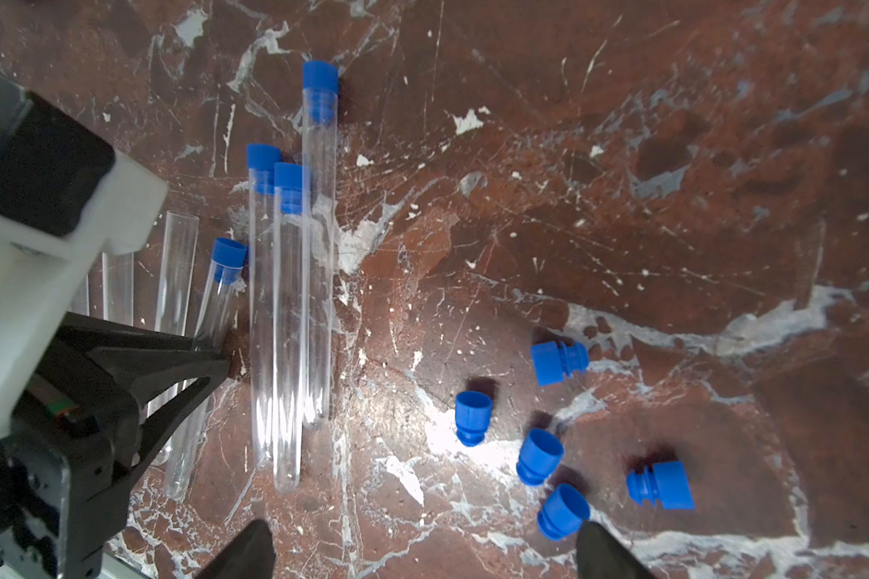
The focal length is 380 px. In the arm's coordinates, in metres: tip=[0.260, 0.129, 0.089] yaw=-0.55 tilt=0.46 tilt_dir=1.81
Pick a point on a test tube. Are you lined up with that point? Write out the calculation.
Test tube: pixel (264, 155)
Going straight down, the gripper lands at: (478, 425)
Offset right in the picture ≈ -0.103 m
Offset up in the picture ≈ 0.109 m
Picture right, in the arm's axes = (cos(yaw), sin(yaw)) = (cos(-0.55), sin(-0.55)) = (0.853, -0.523)
Picture up, in the arm's axes = (-sin(yaw), cos(yaw)) = (0.523, 0.853)
Move = offset right × picture right + offset up × picture up = -0.103 × (0.853, -0.523) + 0.109 × (0.523, 0.853) = (-0.031, 0.147) m
New position = tip + move = (0.260, 0.129) + (-0.031, 0.147) = (0.229, 0.276) m
Length of the move = √((-0.031)² + 0.147²) = 0.150 m
Lined up (within 0.02 m)? 0.150 ≥ 0.02, so no
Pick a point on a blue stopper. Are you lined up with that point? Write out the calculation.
Blue stopper: pixel (473, 401)
Going straight down, the gripper lands at: (478, 425)
Offset right in the picture ≈ -0.002 m
Offset up in the picture ≈ 0.008 m
Picture right, in the arm's axes = (cos(yaw), sin(yaw)) = (cos(-0.55), sin(-0.55)) = (0.853, -0.523)
Picture up, in the arm's axes = (-sin(yaw), cos(yaw)) = (0.523, 0.853)
Move = offset right × picture right + offset up × picture up = -0.002 × (0.853, -0.523) + 0.008 × (0.523, 0.853) = (0.002, 0.008) m
New position = tip + move = (0.260, 0.129) + (0.002, 0.008) = (0.262, 0.137) m
Length of the move = √(0.002² + 0.008²) = 0.008 m
Lined up (within 0.02 m)? 0.008 < 0.02, so yes
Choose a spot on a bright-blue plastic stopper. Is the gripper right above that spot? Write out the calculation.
Bright-blue plastic stopper: pixel (662, 483)
Going straight down, the gripper lands at: (478, 425)
Offset right in the picture ≈ 0.070 m
Offset up in the picture ≈ -0.011 m
Picture right, in the arm's axes = (cos(yaw), sin(yaw)) = (cos(-0.55), sin(-0.55)) = (0.853, -0.523)
Picture up, in the arm's axes = (-sin(yaw), cos(yaw)) = (0.523, 0.853)
Move = offset right × picture right + offset up × picture up = 0.070 × (0.853, -0.523) + (-0.011) × (0.523, 0.853) = (0.054, -0.046) m
New position = tip + move = (0.260, 0.129) + (0.054, -0.046) = (0.314, 0.083) m
Length of the move = √(0.054² + (-0.046)²) = 0.071 m
Lined up (within 0.02 m)? 0.071 ≥ 0.02, so no
